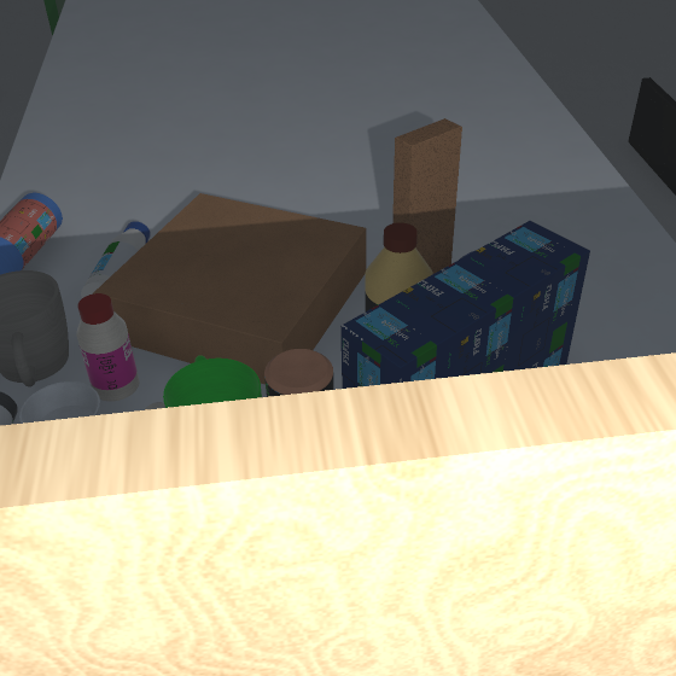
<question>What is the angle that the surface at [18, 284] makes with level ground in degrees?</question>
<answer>89 degrees</answer>
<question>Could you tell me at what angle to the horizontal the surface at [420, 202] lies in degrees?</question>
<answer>90 degrees</answer>
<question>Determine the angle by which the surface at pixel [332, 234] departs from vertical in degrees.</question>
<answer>90 degrees</answer>
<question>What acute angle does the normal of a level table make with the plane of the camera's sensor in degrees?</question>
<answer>40 degrees</answer>
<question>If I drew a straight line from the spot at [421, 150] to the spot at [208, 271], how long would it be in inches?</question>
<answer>10 inches</answer>
